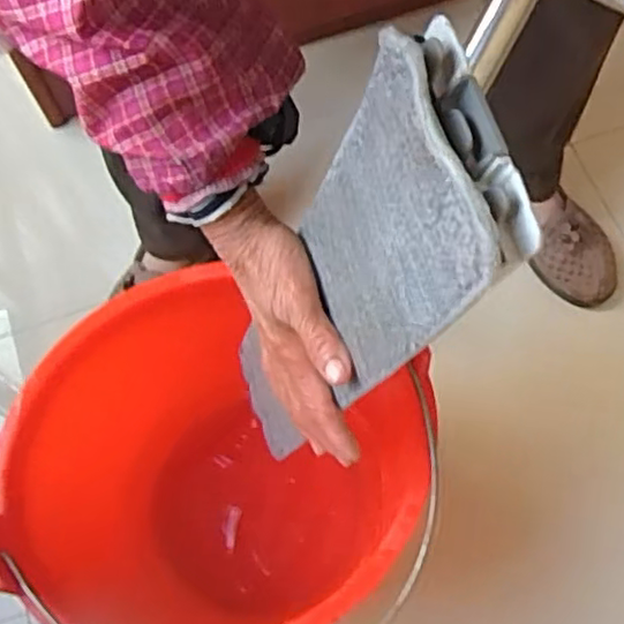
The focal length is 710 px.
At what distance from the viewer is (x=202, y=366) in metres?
0.724

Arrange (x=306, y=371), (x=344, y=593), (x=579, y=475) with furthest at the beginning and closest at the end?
(x=579, y=475) → (x=344, y=593) → (x=306, y=371)

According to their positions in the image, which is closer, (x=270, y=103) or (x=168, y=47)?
(x=168, y=47)

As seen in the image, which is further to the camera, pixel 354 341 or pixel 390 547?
pixel 390 547

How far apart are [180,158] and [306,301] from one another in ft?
0.334

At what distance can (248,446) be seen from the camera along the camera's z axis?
2.439 feet

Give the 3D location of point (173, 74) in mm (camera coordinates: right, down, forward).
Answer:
(-69, -117, 371)

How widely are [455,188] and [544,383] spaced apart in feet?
2.248

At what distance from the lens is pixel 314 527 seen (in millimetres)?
717

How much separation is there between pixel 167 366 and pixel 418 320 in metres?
0.417

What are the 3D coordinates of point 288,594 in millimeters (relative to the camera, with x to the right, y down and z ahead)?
(-23, 280, 685)

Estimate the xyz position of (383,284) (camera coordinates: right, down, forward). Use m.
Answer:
(0.035, -0.013, 0.345)

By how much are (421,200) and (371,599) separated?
30.6 centimetres

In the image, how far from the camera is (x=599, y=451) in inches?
33.04

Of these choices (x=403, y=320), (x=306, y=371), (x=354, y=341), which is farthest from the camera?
(x=306, y=371)

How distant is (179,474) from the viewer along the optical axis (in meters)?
0.726

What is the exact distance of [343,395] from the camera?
1.401 feet

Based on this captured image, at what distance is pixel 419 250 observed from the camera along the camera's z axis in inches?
12.20

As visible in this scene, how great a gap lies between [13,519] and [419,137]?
42.5 cm

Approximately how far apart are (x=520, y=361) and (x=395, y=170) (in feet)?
2.118

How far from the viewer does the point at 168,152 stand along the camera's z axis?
1.266 feet

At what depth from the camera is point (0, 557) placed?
0.481m

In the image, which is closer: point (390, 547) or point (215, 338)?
point (390, 547)
